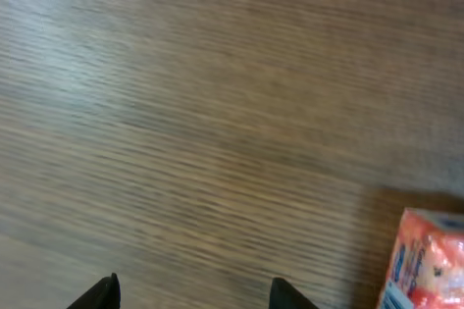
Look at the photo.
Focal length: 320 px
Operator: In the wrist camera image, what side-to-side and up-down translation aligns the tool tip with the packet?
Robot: Right 77 mm and down 4 mm.
